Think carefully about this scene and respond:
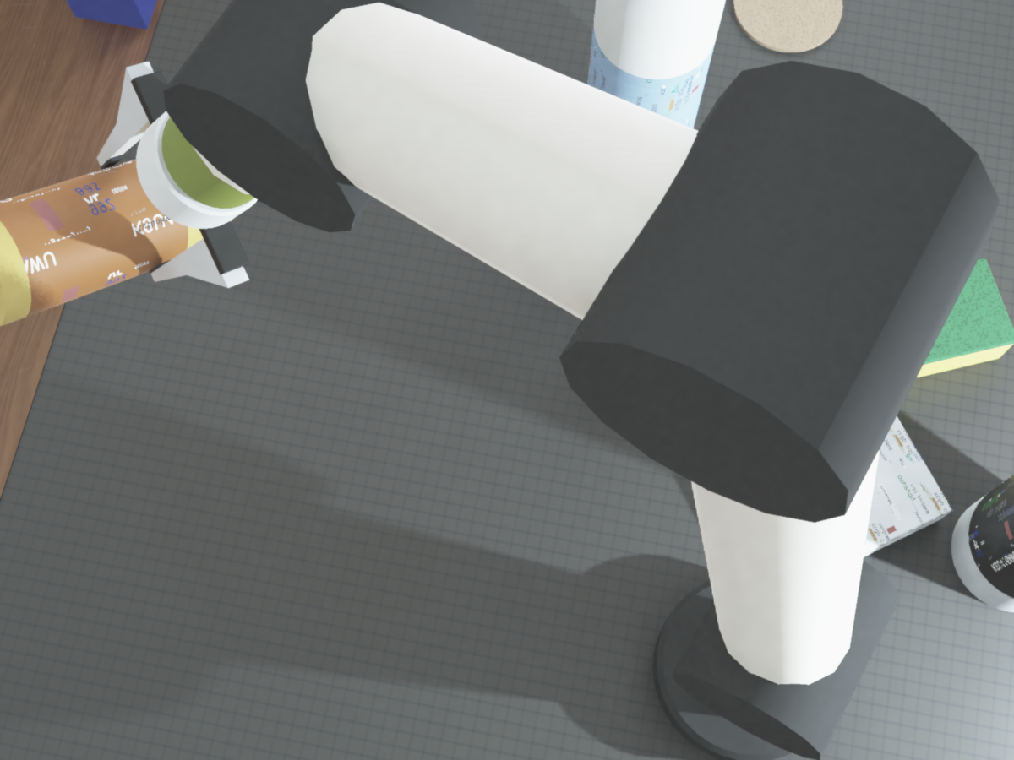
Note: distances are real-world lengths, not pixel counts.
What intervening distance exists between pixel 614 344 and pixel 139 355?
28.96 inches

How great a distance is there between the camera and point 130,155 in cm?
110.5

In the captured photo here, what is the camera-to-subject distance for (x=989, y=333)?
1010mm

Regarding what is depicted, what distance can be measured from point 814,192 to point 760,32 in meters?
0.80

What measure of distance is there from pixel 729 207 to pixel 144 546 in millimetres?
716

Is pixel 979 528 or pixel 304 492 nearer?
pixel 979 528

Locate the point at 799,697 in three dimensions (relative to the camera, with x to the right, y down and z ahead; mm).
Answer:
(165, 179, 759)

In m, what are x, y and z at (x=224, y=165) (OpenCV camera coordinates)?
(-0.129, -0.098, 0.616)

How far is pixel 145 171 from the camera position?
687 mm

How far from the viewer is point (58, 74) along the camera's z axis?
208.7 cm

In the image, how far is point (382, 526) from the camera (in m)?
1.00

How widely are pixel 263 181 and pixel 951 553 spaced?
2.053 ft

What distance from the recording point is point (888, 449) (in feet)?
3.24

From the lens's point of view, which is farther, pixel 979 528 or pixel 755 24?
pixel 755 24

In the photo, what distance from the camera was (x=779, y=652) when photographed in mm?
692

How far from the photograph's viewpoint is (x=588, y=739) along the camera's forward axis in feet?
3.13

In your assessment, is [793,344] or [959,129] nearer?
[793,344]
